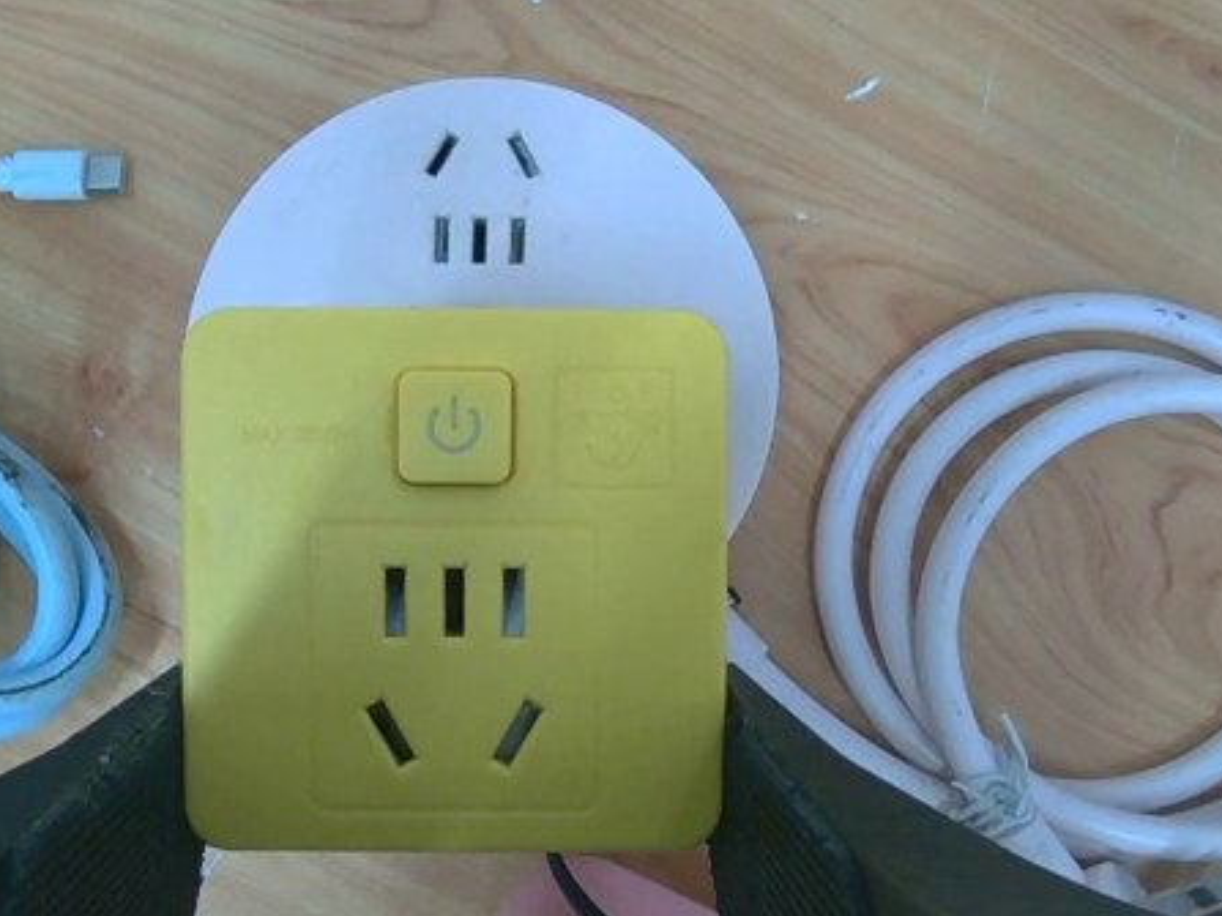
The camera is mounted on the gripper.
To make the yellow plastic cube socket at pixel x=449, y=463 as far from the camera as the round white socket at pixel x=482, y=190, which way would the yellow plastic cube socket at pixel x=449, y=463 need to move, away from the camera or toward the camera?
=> away from the camera
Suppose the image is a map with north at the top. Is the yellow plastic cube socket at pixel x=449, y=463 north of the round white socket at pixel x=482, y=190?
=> no
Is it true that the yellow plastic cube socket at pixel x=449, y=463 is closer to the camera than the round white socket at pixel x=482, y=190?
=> yes
